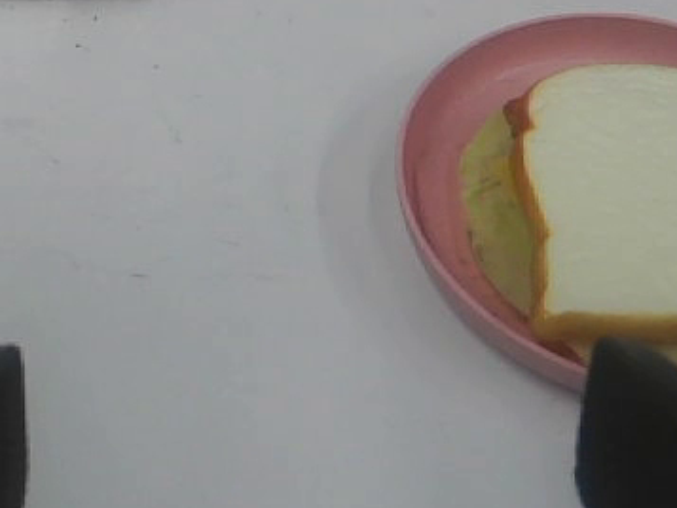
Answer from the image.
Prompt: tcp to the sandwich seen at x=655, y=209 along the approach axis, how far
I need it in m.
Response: Something like 0.238 metres.

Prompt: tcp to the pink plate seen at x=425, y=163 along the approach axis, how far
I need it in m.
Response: Something like 0.308 metres.

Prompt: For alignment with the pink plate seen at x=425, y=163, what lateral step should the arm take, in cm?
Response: Just about 6.4 centimetres right.

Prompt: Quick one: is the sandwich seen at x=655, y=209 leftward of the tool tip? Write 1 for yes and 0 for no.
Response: 0

